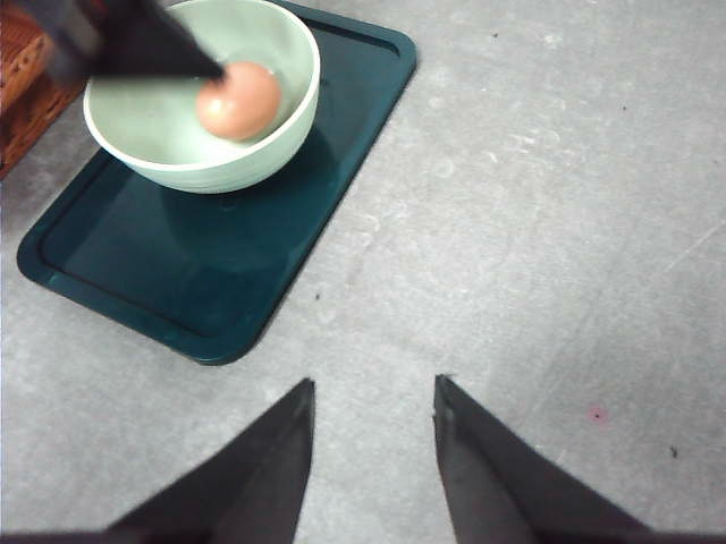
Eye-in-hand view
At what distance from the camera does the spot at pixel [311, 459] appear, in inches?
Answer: Depth: 4.6 in.
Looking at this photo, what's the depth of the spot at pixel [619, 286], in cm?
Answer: 28.6 cm.
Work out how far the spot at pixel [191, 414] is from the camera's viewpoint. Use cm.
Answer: That's 26.7 cm.
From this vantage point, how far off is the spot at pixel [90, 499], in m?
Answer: The spot at pixel [90, 499] sits about 0.251 m away.
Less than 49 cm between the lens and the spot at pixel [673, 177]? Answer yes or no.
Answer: yes
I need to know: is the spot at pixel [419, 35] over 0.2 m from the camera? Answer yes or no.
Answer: yes
